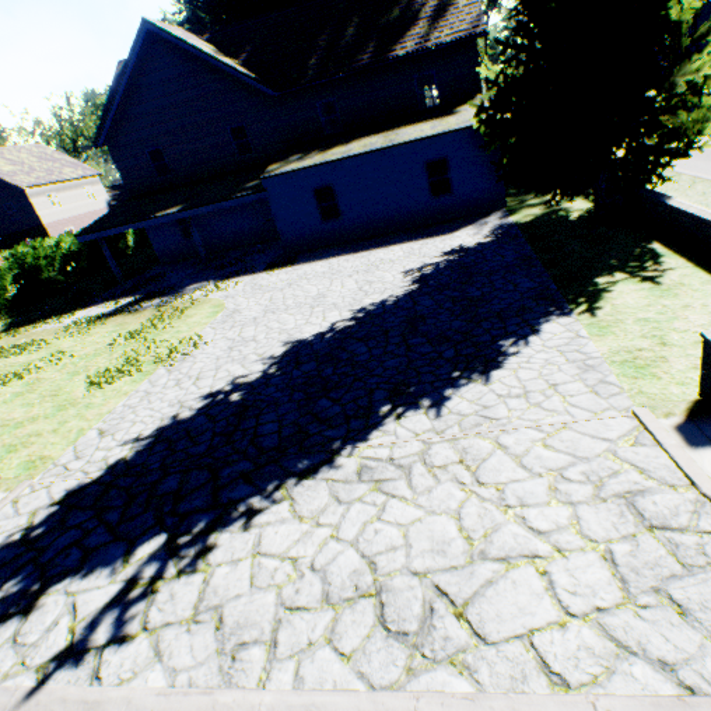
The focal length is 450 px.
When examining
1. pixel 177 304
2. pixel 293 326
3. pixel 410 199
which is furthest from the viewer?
pixel 410 199

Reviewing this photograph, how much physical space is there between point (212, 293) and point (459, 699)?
1653 cm

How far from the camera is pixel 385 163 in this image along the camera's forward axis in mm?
18619

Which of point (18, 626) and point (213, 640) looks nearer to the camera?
point (213, 640)

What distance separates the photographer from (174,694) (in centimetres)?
424

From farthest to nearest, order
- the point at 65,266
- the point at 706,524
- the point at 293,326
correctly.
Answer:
the point at 65,266, the point at 293,326, the point at 706,524

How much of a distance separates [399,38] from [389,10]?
96.7 inches

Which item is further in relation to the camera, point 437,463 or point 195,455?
point 195,455

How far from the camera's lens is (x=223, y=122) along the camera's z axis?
78.1ft

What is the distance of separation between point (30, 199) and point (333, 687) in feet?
176

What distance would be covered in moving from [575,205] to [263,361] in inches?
514

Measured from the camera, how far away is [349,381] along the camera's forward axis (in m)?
8.64

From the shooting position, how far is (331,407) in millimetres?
7961

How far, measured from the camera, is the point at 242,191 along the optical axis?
20747 millimetres

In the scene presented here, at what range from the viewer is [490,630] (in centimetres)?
388

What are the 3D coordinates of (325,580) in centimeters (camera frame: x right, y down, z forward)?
(-30, 235, 480)

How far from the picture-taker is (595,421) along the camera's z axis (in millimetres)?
5795

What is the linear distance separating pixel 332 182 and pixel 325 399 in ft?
45.6

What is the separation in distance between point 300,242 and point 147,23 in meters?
12.9

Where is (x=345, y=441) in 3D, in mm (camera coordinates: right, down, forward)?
(-137, 1322, 6974)

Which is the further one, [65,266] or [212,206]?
[65,266]

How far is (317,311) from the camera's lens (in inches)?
503

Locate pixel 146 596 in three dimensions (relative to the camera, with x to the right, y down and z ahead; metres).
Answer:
(-2.33, 2.71, 5.30)
